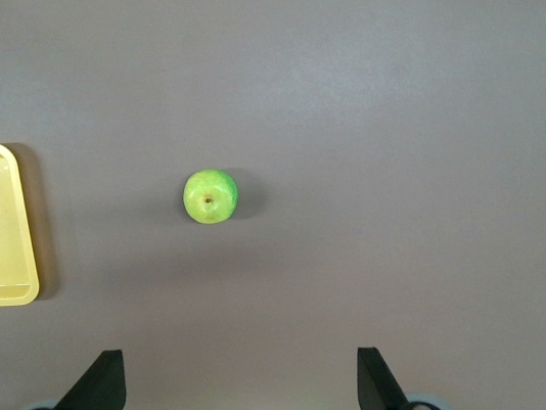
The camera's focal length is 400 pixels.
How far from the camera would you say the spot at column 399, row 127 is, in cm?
61.2 centimeters.
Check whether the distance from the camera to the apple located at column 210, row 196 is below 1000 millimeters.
Yes.
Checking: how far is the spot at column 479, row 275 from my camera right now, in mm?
656 millimeters.
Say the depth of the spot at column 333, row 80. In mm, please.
600 millimeters.
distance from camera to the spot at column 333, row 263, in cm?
65.4 centimeters.
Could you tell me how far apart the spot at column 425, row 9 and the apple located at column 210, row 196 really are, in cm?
41.5 centimeters.
